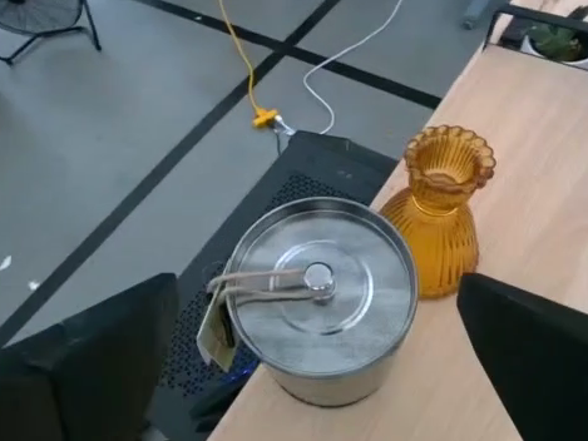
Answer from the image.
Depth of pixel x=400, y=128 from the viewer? The distance from the camera to pixel x=400, y=128 comes out to 160 centimeters.
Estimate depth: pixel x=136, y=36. Seen from the camera, pixel x=136, y=36 lies at a depth of 210 centimeters.
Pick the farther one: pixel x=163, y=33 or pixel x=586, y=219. Looking at pixel x=163, y=33 and pixel x=586, y=219, the one further back is pixel x=163, y=33.
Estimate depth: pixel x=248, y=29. The distance from the camera to pixel x=248, y=29 is 203 centimeters.
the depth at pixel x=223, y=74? From where the picture was taken, pixel x=223, y=74 is about 188 centimeters away.
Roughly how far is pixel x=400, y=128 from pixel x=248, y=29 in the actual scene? The Euclidean distance from pixel x=400, y=128 to pixel x=248, y=29 measures 98 centimeters.
